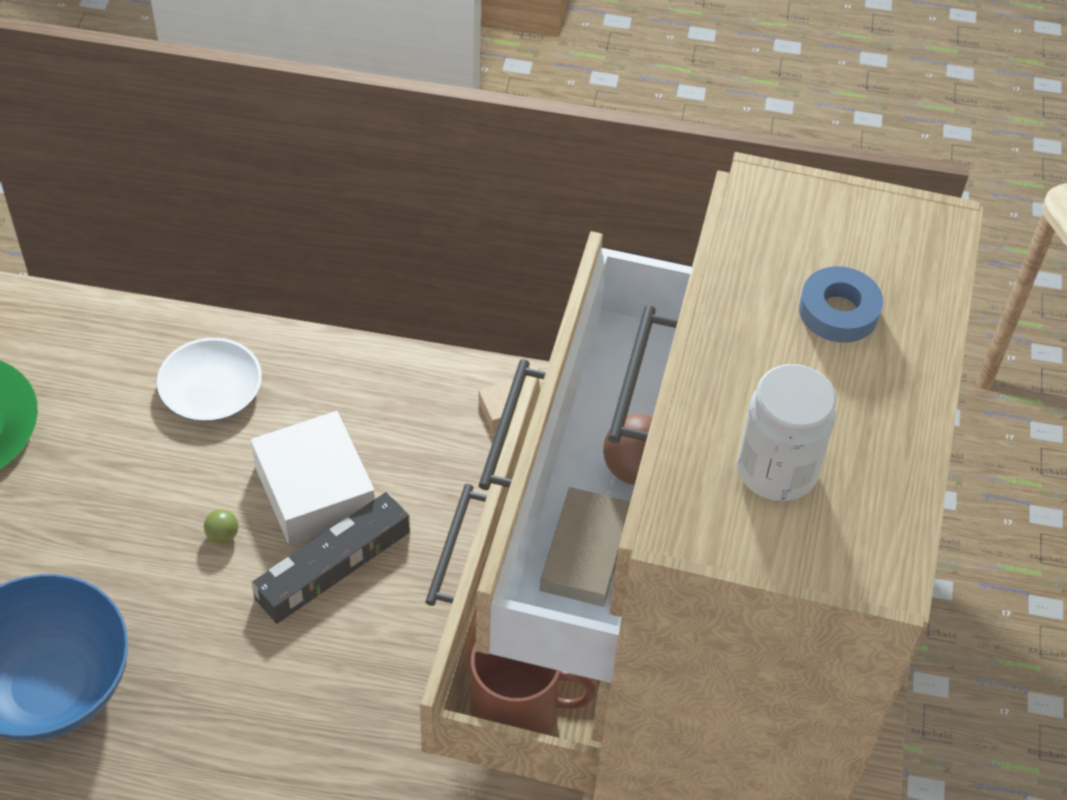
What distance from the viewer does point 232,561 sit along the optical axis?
199.4cm

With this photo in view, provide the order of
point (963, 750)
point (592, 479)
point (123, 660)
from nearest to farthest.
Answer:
point (592, 479), point (123, 660), point (963, 750)

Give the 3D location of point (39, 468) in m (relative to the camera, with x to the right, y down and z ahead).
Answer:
(-0.584, 0.081, 2.060)

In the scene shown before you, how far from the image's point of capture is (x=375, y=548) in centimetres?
199.2

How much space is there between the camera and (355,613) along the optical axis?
6.427ft

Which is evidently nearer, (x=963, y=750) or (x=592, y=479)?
(x=592, y=479)

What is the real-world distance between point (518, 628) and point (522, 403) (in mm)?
419

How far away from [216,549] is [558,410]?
0.590 meters

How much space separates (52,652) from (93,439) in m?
0.290

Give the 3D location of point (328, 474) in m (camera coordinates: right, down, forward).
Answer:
(-0.236, 0.085, 2.004)

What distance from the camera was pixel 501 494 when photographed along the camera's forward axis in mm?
1795

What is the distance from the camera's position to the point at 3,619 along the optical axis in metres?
1.899

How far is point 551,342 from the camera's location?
101.68 inches

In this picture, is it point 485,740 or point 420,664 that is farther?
point 420,664

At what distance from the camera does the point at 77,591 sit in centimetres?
190.0

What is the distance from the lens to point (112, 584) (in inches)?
77.57

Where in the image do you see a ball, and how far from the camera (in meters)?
[220,526], 1.978 meters

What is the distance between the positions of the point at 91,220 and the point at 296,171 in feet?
1.200
